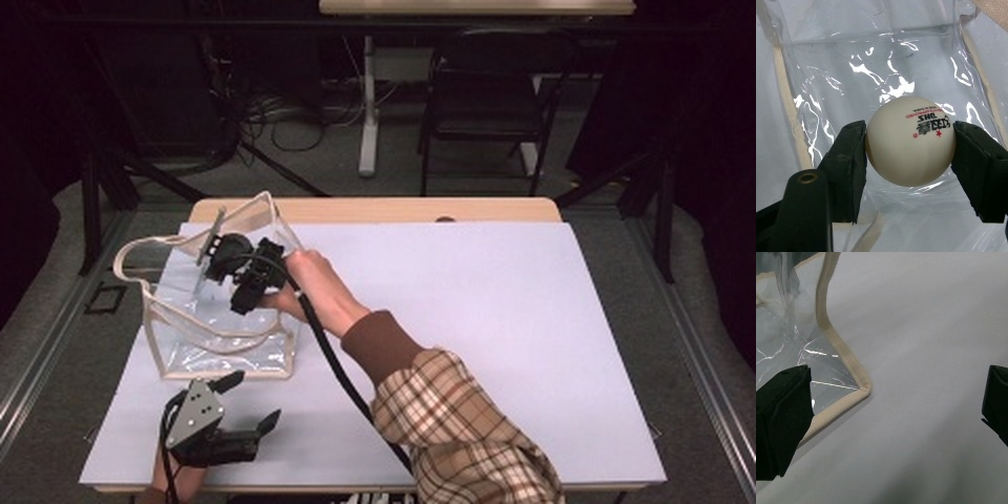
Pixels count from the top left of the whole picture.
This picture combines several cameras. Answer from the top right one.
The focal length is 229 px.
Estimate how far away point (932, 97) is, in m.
0.286
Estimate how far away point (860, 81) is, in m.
0.269
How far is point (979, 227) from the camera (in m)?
0.261
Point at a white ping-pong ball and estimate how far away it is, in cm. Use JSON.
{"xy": [910, 142], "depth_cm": 8.1}
